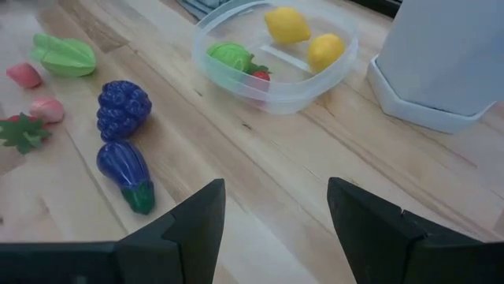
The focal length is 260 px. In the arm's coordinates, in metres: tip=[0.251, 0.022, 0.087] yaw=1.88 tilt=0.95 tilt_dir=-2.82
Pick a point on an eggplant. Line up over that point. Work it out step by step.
Eggplant: pixel (121, 164)
Spot straight below the gripper: (267, 245)
Gap right in the picture: about -0.124 m
Gap up in the picture: about 0.059 m
Picture right, in the arm's axes = (cos(yaw), sin(yaw)) = (cos(1.88), sin(1.88)) = (-0.304, 0.953)
Picture up, in the arm's axes = (-sin(yaw), cos(yaw)) = (-0.953, -0.304)
Move = gap right * picture right + gap up * picture up = -0.124 * (-0.304, 0.953) + 0.059 * (-0.953, -0.304) = (-0.019, -0.136) m
Target = tip + move = (0.251, 0.022) + (-0.019, -0.136) = (0.232, -0.114) m
Length of the move = sqrt((-0.019)^2 + (-0.136)^2) = 0.137 m
Lined up already (within 0.02 m)? 0.137 >= 0.02, so no
